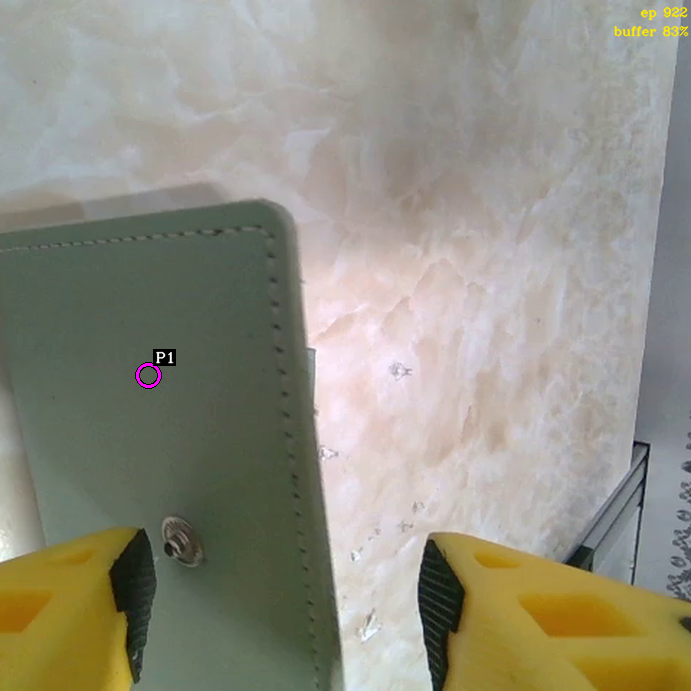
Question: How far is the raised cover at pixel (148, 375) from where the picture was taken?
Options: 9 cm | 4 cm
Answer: 9 cm

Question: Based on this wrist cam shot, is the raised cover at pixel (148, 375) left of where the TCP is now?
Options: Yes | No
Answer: Yes

